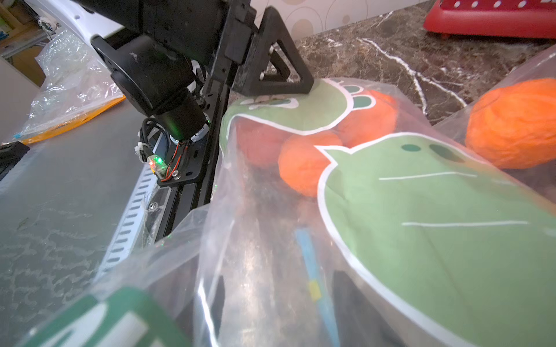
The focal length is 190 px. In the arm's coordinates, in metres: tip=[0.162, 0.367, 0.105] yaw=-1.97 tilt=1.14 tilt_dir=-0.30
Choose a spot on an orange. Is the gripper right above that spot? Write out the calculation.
Orange: at (501, 129)
Where the gripper would land: (301, 305)
Offset right in the picture ~ 0.179 m
Offset up in the picture ~ 0.107 m
Picture right, in the arm's axes = (cos(yaw), sin(yaw)) = (cos(-1.97), sin(-1.97)) = (-0.389, -0.921)
Picture up, in the arm's axes = (-sin(yaw), cos(yaw)) = (0.921, -0.389)
Move = offset right * picture right + offset up * picture up = 0.179 * (-0.389, -0.921) + 0.107 * (0.921, -0.389) = (0.029, -0.206) m
New position = tip + move = (0.162, 0.367) + (0.029, -0.206) = (0.191, 0.161) m
Length of the move = sqrt(0.029**2 + (-0.206)**2) = 0.208 m
Lined up (within 0.02 m)? 0.208 >= 0.02, so no
